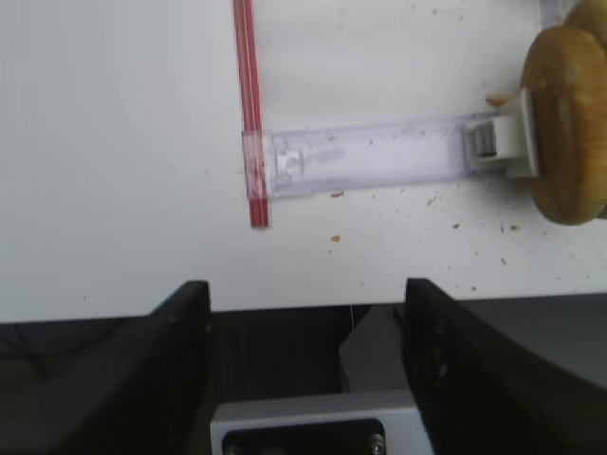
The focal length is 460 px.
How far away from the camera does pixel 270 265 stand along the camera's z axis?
0.26 meters

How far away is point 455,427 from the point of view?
0.09 metres

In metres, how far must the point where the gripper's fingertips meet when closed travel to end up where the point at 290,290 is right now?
0.14

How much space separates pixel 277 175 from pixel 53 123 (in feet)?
0.43

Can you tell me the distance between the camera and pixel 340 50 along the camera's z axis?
0.852 ft

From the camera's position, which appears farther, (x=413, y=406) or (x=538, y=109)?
(x=413, y=406)

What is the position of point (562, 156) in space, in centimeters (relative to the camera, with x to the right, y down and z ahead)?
(10.2, -1.9, 18.5)

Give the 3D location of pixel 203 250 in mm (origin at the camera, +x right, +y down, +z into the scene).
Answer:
(-58, 26, 266)

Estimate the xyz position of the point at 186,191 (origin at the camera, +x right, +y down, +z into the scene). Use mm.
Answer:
(-68, -8, 265)

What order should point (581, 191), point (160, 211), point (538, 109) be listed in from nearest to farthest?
point (581, 191), point (538, 109), point (160, 211)

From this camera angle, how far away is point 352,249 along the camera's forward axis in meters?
0.26

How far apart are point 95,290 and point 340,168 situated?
158 mm

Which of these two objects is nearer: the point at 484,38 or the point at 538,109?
the point at 538,109

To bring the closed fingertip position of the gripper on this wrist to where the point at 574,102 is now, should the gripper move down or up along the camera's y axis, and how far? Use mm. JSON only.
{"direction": "up", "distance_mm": 67}

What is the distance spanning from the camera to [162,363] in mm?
84

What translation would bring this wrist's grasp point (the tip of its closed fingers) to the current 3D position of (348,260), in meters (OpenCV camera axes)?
(0.024, 0.003, 0.141)

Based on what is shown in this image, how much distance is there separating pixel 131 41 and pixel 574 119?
22.7 centimetres

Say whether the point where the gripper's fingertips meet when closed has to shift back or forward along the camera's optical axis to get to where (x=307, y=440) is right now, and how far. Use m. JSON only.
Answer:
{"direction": "forward", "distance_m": 0.110}

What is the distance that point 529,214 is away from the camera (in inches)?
10.07

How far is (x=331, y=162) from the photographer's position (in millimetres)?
260

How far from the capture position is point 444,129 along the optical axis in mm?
256

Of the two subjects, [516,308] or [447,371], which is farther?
[516,308]

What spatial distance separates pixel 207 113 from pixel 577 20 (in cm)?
18.2

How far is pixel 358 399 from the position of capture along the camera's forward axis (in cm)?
24.7

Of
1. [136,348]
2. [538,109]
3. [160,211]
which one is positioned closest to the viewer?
[136,348]

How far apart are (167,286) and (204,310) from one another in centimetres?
16.7

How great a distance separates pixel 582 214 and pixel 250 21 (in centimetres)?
19.3
